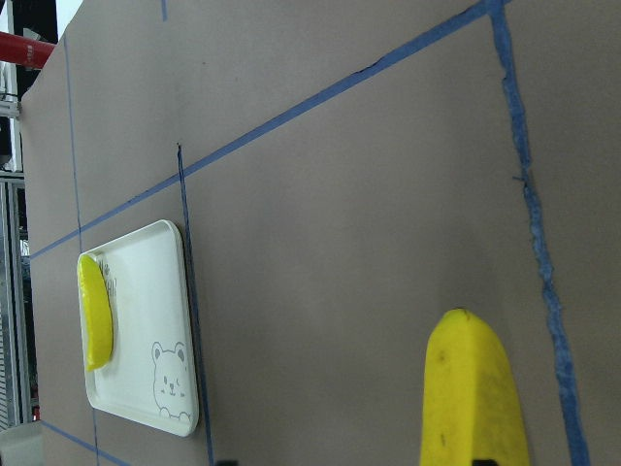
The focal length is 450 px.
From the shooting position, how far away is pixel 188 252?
0.550 m

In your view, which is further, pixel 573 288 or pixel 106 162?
pixel 106 162

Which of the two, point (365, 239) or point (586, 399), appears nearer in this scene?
point (586, 399)

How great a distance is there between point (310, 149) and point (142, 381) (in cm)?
45.8

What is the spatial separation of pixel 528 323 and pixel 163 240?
46.0 cm

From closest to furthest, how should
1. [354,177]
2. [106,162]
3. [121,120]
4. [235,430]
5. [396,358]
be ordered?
[396,358]
[354,177]
[235,430]
[121,120]
[106,162]

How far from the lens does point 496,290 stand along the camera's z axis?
0.279 metres

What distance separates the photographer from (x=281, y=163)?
0.421 meters

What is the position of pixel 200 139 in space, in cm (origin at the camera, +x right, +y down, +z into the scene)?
(-13.0, -10.8, 52.4)

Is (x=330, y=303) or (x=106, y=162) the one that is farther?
(x=106, y=162)

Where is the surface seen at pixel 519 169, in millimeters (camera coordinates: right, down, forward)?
(124, -37, 267)

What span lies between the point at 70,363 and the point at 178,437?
447 millimetres

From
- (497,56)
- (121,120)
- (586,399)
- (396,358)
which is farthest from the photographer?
(121,120)

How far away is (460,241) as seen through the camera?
29.6 centimetres

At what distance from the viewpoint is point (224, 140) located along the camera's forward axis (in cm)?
48.9

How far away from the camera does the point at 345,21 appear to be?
36.1cm

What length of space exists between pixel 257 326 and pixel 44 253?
79.6 cm

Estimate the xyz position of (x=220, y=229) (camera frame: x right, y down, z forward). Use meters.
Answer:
(-0.101, -0.002, 0.498)

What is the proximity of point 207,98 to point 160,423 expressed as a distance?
0.429 metres

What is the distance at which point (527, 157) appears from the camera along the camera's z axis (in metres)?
0.264

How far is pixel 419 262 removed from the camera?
1.044 feet

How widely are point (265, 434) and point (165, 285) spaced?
242 millimetres

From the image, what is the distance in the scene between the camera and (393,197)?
33.2cm
